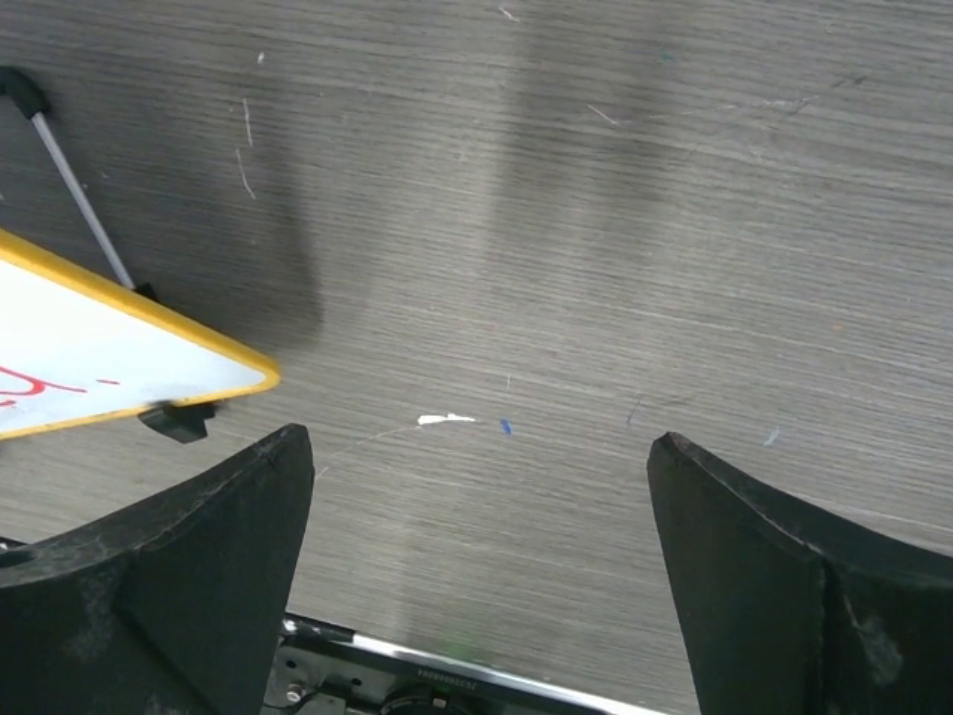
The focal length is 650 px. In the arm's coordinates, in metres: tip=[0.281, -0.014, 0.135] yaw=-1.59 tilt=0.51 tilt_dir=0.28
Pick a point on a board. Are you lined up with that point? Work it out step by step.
Board: at (20, 349)
Spot straight below the gripper: (532, 294)
Offset right in the picture ≈ -0.165 m
Offset up in the picture ≈ -0.003 m
Picture right, in the arm's axes = (cos(yaw), sin(yaw)) = (cos(-1.59), sin(-1.59)) = (-0.019, -1.000)
Picture up, in the arm's axes = (-sin(yaw), cos(yaw)) = (1.000, -0.019)
Move = offset right × picture right + offset up × picture up = -0.165 × (-0.019, -1.000) + (-0.003) × (1.000, -0.019) = (0.000, 0.165) m
Target = tip + move = (0.281, -0.014) + (0.000, 0.165) = (0.281, 0.151) m
Length of the move = √(0.000² + 0.165²) = 0.165 m
Lined up (within 0.02 m)? 0.165 ≥ 0.02, so no
